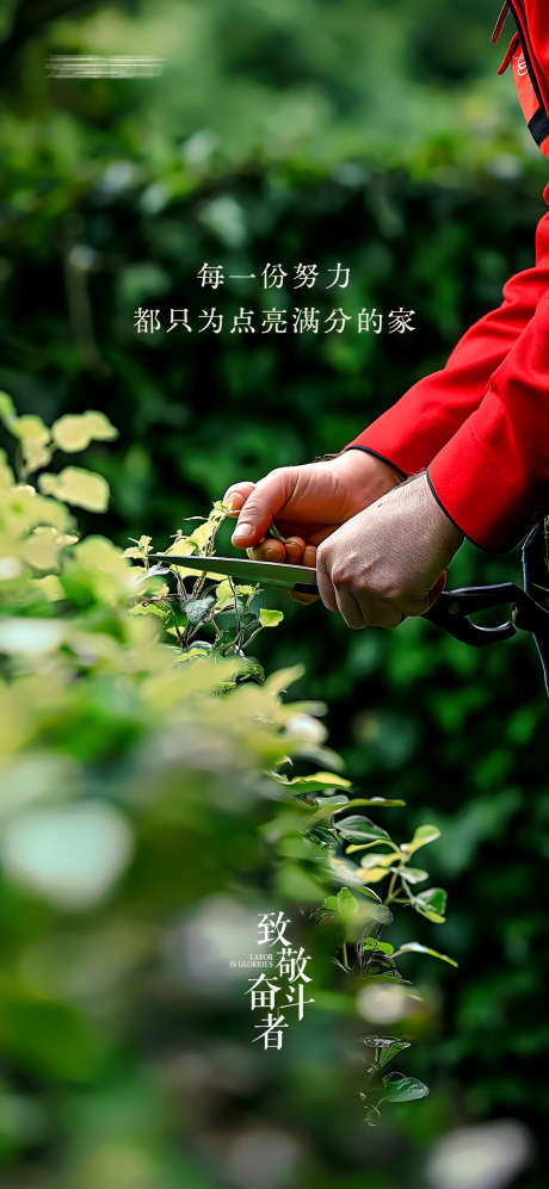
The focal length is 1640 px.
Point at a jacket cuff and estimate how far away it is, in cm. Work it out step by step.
Position in the image: (479, 493)
Edge pixels: (449, 441), (512, 547)
Apparent span = √((512 - 449)² + (547 - 441)²) = 123 px
Actual span ≈ 11.3 cm
Distance = focal length × actual span / apparent span = 1640 × 11.3 / 123 = 150.7 cm
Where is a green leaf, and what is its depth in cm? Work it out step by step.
Position in the image: (313, 781)
Edge pixels: (273, 779), (350, 782)
Apparent span = √((350 - 273)² + (782 - 779)²) = 77 px
Actual span ≈ 5.8 cm
Distance = focal length × actual span / apparent span = 1640 × 5.8 / 77 = 123.5 cm
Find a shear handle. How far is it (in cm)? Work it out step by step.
Position in the image: (468, 606)
Edge pixels: (425, 618), (523, 602)
Apparent span = √((523 - 425)² + (618 - 602)²) = 99 px
Actual span ≈ 9.5 cm
Distance = focal length × actual span / apparent span = 1640 × 9.5 / 99 = 157.4 cm
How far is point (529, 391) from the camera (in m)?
1.464
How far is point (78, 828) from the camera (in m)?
0.800
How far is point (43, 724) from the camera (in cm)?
85.6
